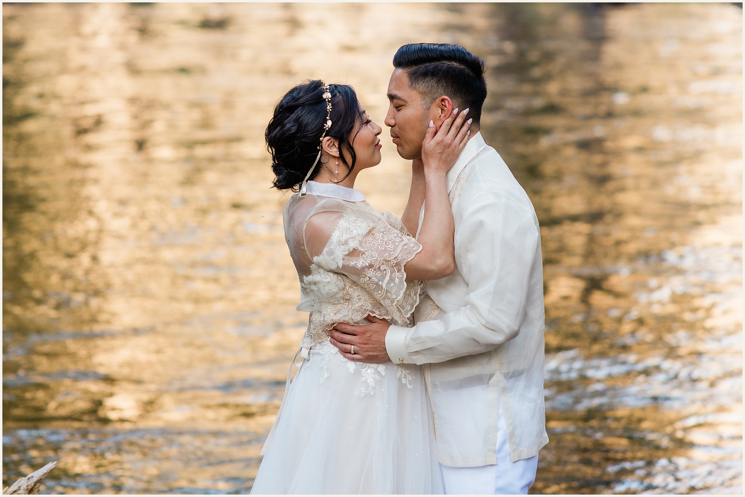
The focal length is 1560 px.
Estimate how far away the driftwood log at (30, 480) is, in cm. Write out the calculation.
Edge pixels: (2, 492), (56, 463)
Physical span ≈ 33.2 cm
Span in the image = √((56 − 2)² + (492 − 463)²) = 61 px
Distance from the camera = focal length × physical span ÷ span in the image = 1560 × 33.2 ÷ 61 = 849.0 cm
